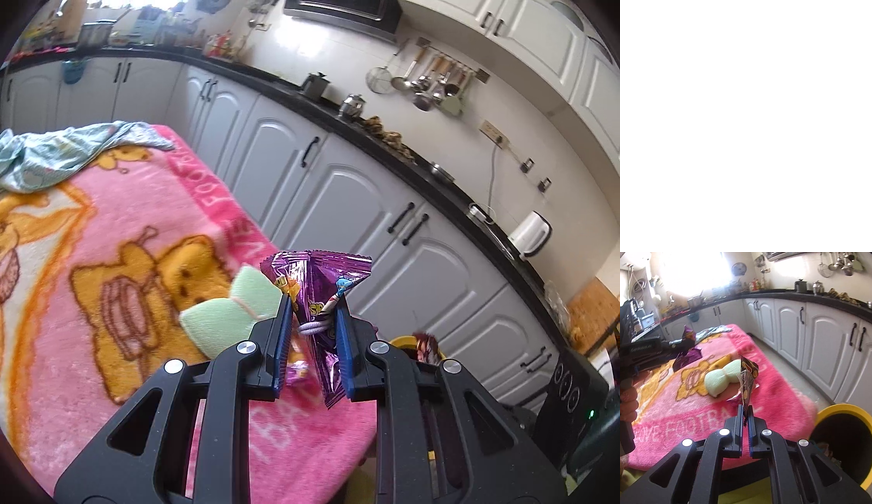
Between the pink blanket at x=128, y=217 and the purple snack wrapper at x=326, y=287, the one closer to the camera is the purple snack wrapper.
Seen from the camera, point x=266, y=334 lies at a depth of 8.9 centimetres.
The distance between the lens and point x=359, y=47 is 103.1 centimetres.
